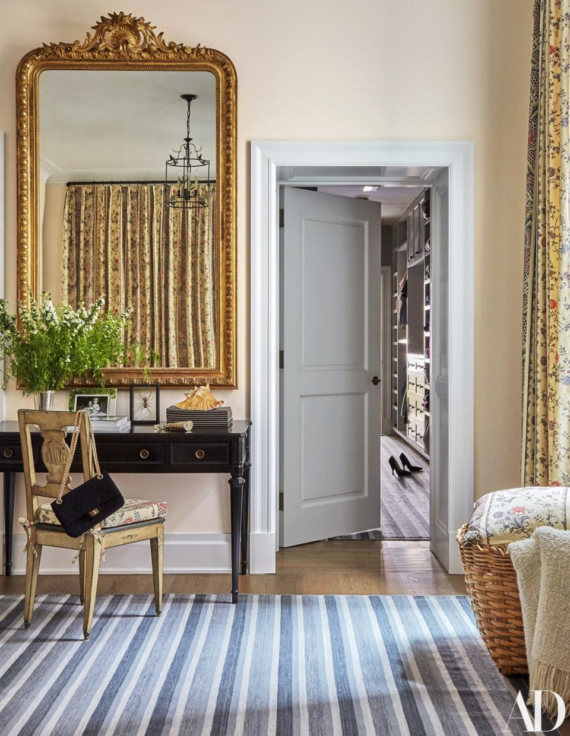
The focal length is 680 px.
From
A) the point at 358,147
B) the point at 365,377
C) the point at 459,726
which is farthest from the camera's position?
the point at 365,377

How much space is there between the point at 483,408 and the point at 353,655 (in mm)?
1530

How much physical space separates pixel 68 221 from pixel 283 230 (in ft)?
4.02

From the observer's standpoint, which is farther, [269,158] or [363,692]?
[269,158]

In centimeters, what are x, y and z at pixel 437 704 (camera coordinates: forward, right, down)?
(218, 49, 108)

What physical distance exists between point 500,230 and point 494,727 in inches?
93.4

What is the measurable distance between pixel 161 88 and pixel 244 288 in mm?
1104

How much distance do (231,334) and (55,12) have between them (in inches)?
73.8

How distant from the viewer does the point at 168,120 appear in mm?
3494

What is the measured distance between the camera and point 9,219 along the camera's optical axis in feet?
11.5

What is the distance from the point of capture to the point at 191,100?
11.4 feet

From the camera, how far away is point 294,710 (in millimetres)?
2141

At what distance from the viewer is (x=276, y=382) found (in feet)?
11.7

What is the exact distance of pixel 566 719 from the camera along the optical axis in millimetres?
2049

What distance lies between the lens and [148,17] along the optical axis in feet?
11.5

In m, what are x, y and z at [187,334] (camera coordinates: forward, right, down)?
(3.52, -0.51, -0.17)

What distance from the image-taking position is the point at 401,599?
312 cm

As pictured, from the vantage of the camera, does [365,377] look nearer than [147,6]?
No

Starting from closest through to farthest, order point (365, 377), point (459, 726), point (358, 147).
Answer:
1. point (459, 726)
2. point (358, 147)
3. point (365, 377)

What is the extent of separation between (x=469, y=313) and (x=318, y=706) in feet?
6.86

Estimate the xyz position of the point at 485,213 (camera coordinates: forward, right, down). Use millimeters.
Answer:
(3520, 1042, -802)

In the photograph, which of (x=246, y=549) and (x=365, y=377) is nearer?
(x=246, y=549)

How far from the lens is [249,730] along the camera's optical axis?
2023 mm
